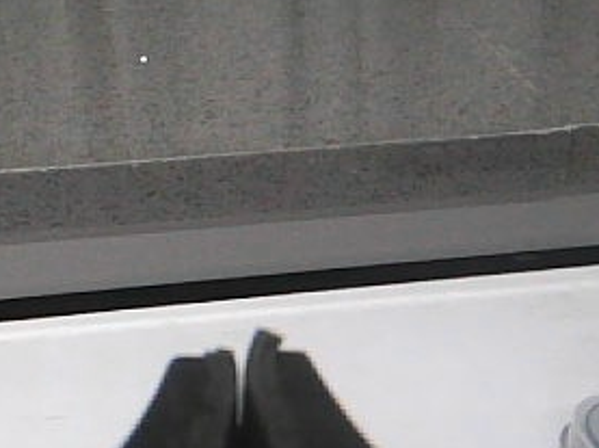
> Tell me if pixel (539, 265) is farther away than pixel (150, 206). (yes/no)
yes
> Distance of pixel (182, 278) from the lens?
Estimated at 60.7 cm.
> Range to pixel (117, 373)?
Depth: 55.2 cm.
